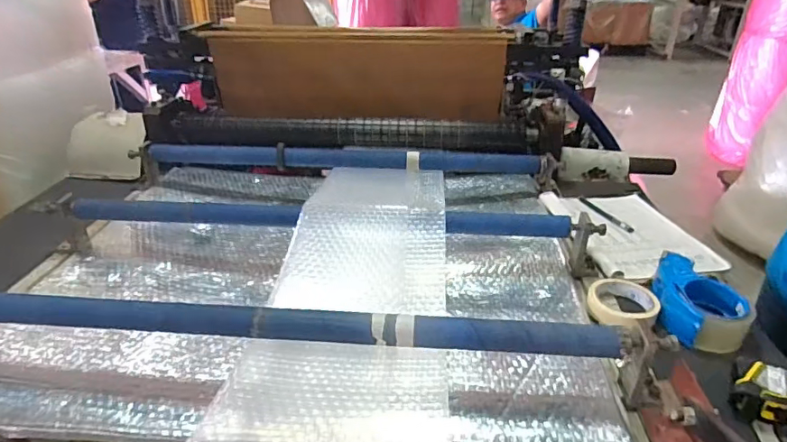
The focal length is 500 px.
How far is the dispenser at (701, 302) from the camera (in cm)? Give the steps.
Edge pixels: (652, 277), (744, 338)
Real size ~ 15.5 cm
Size in pixels = sqrt((744 - 652)**2 + (338 - 277)**2) = 110 px
Depth = focal length * real size / size in pixels = 500 * 15.5 / 110 = 70.5 cm
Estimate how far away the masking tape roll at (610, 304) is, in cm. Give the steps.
Edge pixels: (586, 299), (661, 305)
Real size ~ 10.8 cm
Size in pixels = sqrt((661 - 586)**2 + (305 - 299)**2) = 75 px
Depth = focal length * real size / size in pixels = 500 * 10.8 / 75 = 72.0 cm
